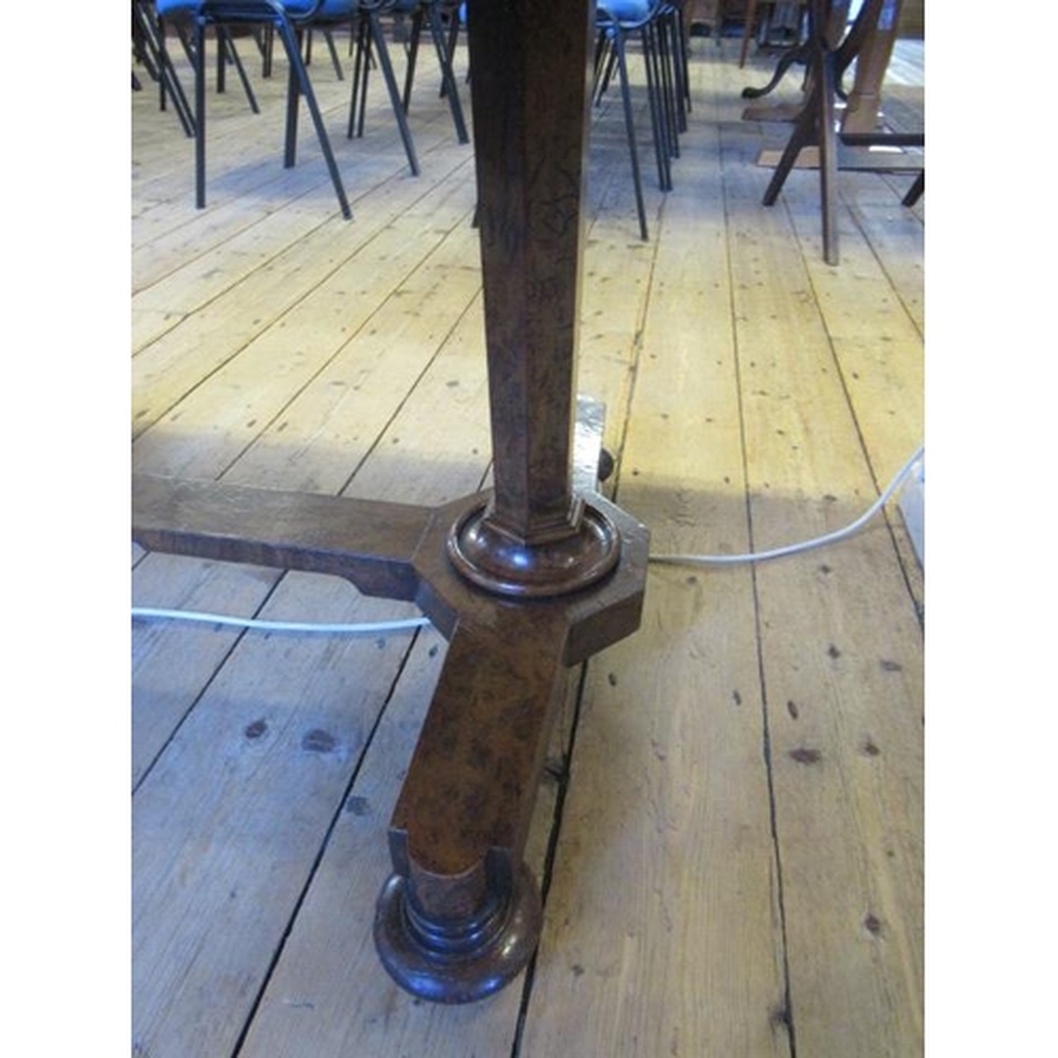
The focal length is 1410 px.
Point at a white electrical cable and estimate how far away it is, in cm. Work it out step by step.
Location: (665, 561)
Edges: (132, 612), (906, 479)
Span in pixels = sqrt((906 - 132)^2 + (612 - 479)^2) = 785 px
Physical span: about 76.5 cm
Distance = focal length * physical span / span in pixels = 1410 * 76.5 / 785 = 137.4 cm
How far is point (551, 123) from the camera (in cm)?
105.7
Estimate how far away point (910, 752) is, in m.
1.25
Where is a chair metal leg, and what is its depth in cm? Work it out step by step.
Location: (631, 132)
Edges: (616, 30), (646, 240)
Span in pixels = sqrt((646 - 616)^2 + (240 - 30)^2) = 212 px
Physical span: about 38.1 cm
Distance = focal length * physical span / span in pixels = 1410 * 38.1 / 212 = 253.4 cm
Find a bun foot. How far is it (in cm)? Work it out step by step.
Location: (458, 942)
Edges: (377, 949), (538, 932)
Span in pixels = sqrt((538 - 377)^2 + (949 - 932)^2) = 162 px
Physical span: about 12.2 cm
Distance = focal length * physical span / span in pixels = 1410 * 12.2 / 162 = 106.2 cm
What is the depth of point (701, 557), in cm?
147.5
